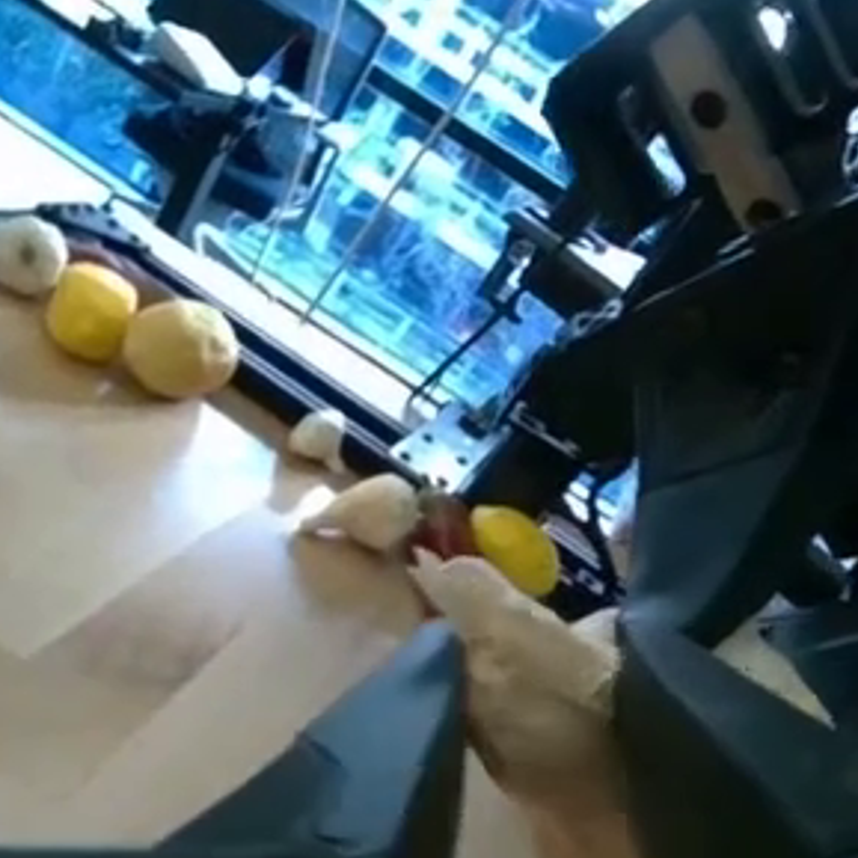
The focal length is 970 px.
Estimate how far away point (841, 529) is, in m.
0.190
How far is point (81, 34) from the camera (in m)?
1.747
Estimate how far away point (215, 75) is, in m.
1.976
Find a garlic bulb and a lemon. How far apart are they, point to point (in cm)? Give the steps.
Garlic bulb: pixel (25, 253), depth ≈ 56.2 cm
Lemon: pixel (96, 298), depth ≈ 54.8 cm
Gap across the image ≈ 5.6 cm
Depth gap = 56.2 − 54.8 = 1.4 cm
Total distance = √(gap across the image² + depth gap²) = √(5.6² + 1.4²) = 5.8 cm
